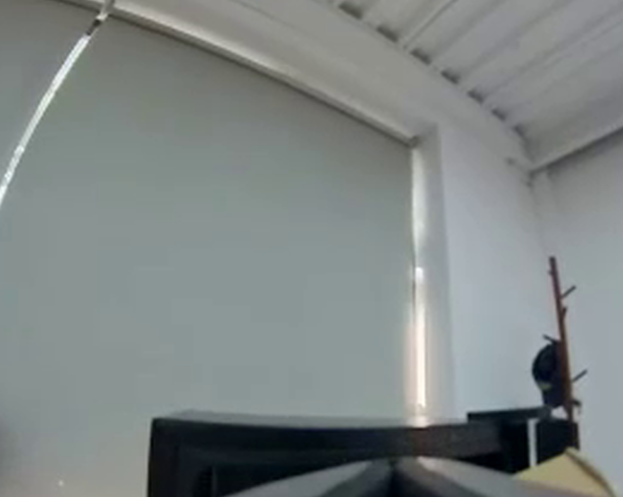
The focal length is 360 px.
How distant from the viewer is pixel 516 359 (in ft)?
5.362

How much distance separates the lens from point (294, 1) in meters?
1.647

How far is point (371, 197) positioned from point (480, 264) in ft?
2.236

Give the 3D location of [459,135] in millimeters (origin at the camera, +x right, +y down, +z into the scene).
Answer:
(906, -731, 2098)

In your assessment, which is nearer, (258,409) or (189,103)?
(258,409)

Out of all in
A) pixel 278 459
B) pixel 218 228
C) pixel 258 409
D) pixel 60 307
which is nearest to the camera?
pixel 278 459

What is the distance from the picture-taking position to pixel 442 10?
5.427ft

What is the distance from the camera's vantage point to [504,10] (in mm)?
1571

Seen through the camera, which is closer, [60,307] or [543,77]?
[60,307]

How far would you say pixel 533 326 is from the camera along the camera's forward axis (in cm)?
180.4

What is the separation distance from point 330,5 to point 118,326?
1772 millimetres

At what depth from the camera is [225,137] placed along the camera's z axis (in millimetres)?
1566

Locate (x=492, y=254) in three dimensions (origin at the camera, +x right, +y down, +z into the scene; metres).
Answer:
(1.003, 0.021, 1.837)

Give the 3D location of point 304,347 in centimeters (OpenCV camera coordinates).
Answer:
(-3.4, 39.2, 139.9)

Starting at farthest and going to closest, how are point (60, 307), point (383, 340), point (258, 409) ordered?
point (383, 340) > point (258, 409) > point (60, 307)

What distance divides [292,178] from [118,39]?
102.5cm

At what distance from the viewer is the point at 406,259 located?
182.0 cm

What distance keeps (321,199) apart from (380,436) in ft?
4.741

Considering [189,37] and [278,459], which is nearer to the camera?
[278,459]

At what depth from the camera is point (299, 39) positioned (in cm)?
167.4

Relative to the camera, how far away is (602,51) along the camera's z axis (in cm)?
158.6

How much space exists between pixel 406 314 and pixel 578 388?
4.143 feet

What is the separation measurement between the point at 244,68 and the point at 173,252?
1023 mm
